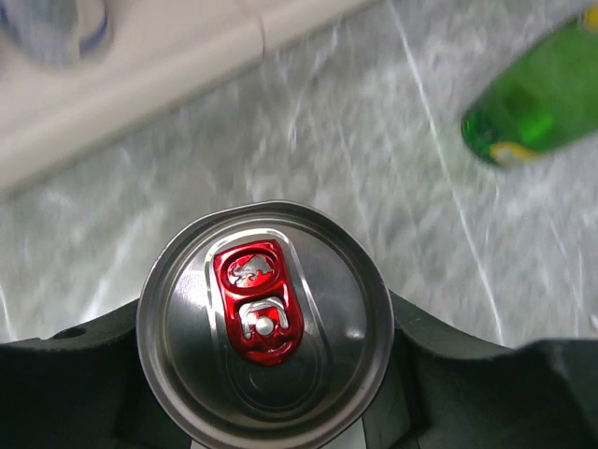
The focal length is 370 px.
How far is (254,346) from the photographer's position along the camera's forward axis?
0.073 metres

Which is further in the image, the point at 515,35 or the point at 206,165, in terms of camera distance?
the point at 515,35

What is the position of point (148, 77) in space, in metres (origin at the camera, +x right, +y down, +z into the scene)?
(-0.086, -0.086, 0.209)

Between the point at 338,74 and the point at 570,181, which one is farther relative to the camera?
the point at 570,181

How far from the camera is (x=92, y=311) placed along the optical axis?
19.9cm

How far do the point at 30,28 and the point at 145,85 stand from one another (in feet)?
0.182

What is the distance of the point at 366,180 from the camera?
253 millimetres

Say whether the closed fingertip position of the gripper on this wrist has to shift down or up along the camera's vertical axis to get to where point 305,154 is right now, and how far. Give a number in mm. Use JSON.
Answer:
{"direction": "up", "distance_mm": 66}

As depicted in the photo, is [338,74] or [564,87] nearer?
[564,87]

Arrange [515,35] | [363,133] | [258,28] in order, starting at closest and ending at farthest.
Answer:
[258,28] → [363,133] → [515,35]

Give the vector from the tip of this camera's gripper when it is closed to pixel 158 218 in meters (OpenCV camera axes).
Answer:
(-0.077, -0.023, 0.068)

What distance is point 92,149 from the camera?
21.6 centimetres

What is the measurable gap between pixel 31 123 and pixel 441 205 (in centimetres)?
25.6

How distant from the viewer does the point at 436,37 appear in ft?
0.972

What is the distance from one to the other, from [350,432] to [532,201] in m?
0.215

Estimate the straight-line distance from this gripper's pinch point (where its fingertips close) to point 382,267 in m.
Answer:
0.111

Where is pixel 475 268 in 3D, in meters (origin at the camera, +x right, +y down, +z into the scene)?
(0.124, 0.029, 0.255)

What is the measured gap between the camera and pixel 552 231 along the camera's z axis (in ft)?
0.908

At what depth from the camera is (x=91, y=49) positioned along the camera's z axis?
0.197m

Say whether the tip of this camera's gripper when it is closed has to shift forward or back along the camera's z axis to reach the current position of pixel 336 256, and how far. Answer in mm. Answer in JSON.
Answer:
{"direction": "back", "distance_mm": 71}

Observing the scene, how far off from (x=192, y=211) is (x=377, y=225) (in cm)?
12.0

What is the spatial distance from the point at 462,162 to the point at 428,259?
82 mm

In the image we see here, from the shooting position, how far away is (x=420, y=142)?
26.9 cm

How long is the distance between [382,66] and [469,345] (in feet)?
0.838

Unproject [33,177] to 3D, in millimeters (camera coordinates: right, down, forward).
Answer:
(-148, -28, 202)

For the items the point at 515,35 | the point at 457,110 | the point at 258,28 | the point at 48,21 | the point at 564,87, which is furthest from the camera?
the point at 515,35

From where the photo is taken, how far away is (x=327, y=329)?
75 mm
